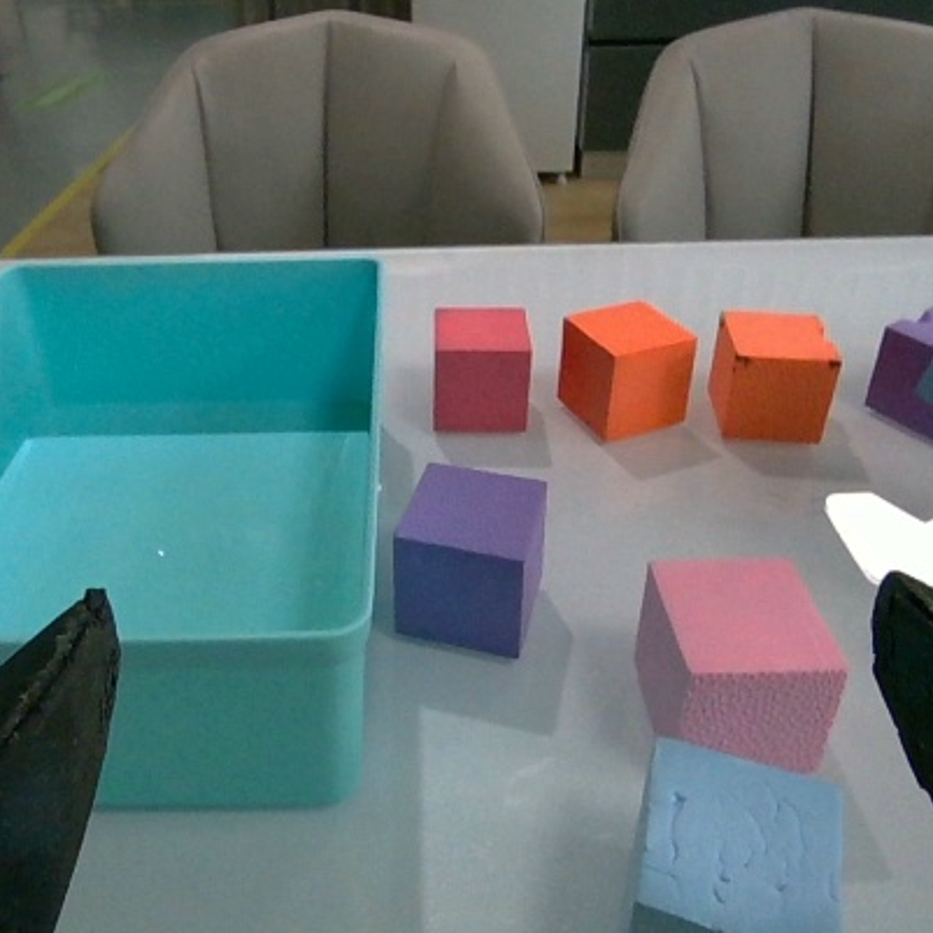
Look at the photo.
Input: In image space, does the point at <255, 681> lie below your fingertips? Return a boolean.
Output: True.
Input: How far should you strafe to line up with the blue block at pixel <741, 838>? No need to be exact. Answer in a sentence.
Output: To be in line with the blue block at pixel <741, 838>, the fingertips should slide 0.10 metres right.
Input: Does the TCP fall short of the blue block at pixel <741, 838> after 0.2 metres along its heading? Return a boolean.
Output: False
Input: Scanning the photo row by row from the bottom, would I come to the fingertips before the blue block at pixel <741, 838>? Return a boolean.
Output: False.
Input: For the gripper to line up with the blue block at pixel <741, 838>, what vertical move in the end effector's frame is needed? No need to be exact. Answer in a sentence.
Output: To bring the jaws onto the blue block at pixel <741, 838> vertically in the wrist view, the gripper should travel 0.19 metres down.
